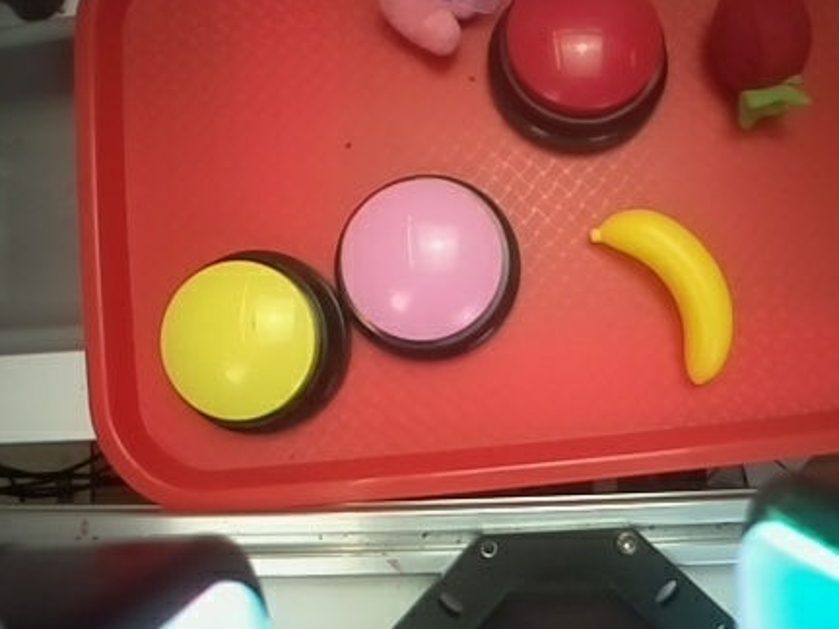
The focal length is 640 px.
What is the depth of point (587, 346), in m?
0.314
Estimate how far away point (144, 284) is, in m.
0.317
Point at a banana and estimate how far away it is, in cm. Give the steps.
Location: (676, 286)
Opposite edges: (627, 212), (727, 357)
Apparent size = sqrt((727 - 627)^2 + (357 - 212)^2) = 176 px
Actual size ≈ 8.4 cm
Depth = focal length * actual size / apparent size = 640 * 8.4 / 176 = 30.5 cm
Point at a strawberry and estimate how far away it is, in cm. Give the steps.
Location: (758, 45)
Opposite edges: (709, 67), (810, 25)
Apparent size = sqrt((810 - 709)^2 + (67 - 25)^2) = 109 px
Actual size ≈ 4.9 cm
Depth = focal length * actual size / apparent size = 640 * 4.9 / 109 = 28.8 cm
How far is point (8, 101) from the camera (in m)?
0.336
